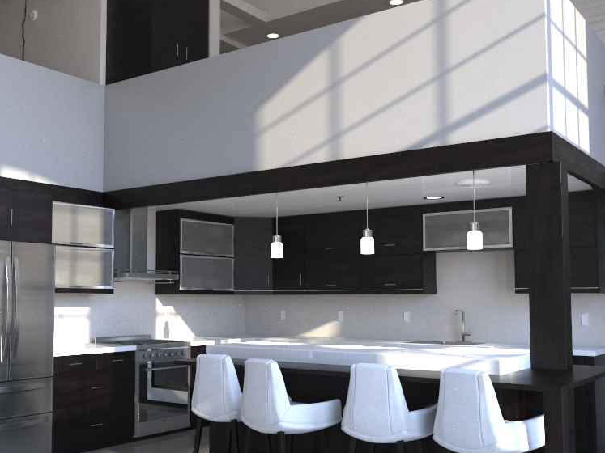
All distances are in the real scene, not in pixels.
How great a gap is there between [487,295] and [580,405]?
1526 mm

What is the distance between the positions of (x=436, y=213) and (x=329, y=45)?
7.54ft

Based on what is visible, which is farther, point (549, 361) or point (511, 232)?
point (511, 232)

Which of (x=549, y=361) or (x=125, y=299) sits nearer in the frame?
(x=549, y=361)

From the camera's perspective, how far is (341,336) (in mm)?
8173

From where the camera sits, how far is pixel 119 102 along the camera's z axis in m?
7.15

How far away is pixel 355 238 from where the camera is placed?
7.80 meters

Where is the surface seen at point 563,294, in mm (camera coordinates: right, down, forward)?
(1645, 434, 4619)

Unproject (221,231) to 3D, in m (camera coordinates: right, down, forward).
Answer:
(-0.92, 0.06, 8.15)

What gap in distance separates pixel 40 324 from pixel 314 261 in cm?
331

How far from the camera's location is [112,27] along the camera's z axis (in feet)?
24.2

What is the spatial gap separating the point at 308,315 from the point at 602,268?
3.30 m

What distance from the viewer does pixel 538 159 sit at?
4762 mm

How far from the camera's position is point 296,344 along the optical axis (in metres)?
5.64

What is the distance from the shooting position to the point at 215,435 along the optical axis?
5.37 m

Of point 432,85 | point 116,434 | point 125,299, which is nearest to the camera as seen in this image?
point 432,85

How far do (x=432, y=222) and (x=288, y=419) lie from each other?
11.7ft

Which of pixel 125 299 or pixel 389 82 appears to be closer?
pixel 389 82

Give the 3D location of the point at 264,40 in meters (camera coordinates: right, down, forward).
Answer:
(-0.49, -2.37, 9.20)

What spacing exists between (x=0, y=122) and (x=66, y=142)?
0.72m

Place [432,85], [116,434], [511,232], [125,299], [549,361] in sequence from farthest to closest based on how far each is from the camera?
[125,299]
[511,232]
[116,434]
[432,85]
[549,361]

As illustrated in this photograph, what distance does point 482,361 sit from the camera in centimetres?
429

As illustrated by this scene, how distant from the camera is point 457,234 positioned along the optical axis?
23.5ft
